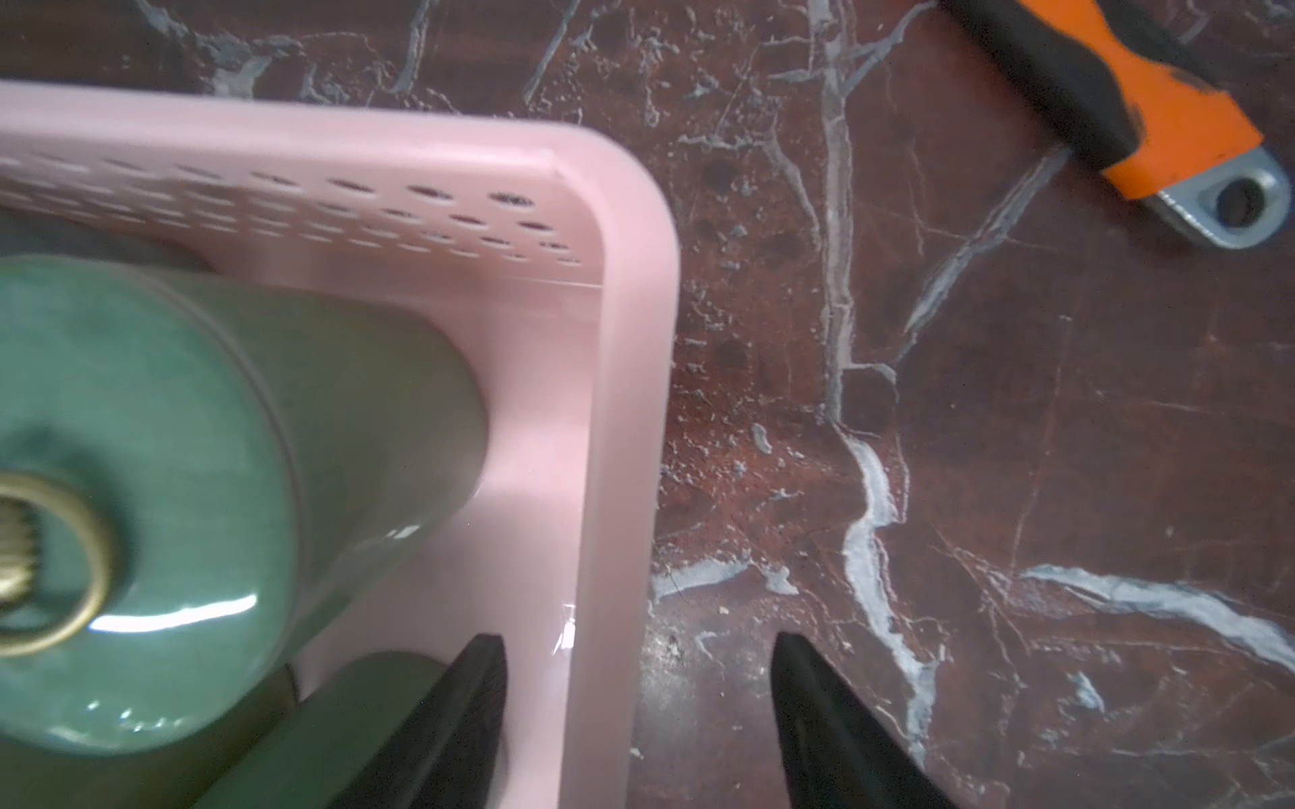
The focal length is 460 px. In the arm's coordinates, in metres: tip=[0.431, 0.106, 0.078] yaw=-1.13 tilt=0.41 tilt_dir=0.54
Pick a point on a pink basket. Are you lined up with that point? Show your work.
Pink basket: pixel (501, 226)
Where the gripper would land: (639, 657)
Gap right in the picture ≈ -0.030 m
Gap up in the picture ≈ 0.084 m
Picture right, in the arm's axes = (cos(yaw), sin(yaw)) = (cos(-1.13), sin(-1.13)) = (0.427, -0.904)
Picture up, in the arm's axes = (-sin(yaw), cos(yaw)) = (0.904, 0.427)
Move = gap right × picture right + gap up × picture up = -0.030 × (0.427, -0.904) + 0.084 × (0.904, 0.427) = (0.063, 0.063) m
Goal = tip + move = (0.431, 0.106) + (0.063, 0.063) = (0.494, 0.169) m
Distance to move = √(0.063² + 0.063²) = 0.089 m
Lined up (within 0.02 m)? 0.089 ≥ 0.02, so no
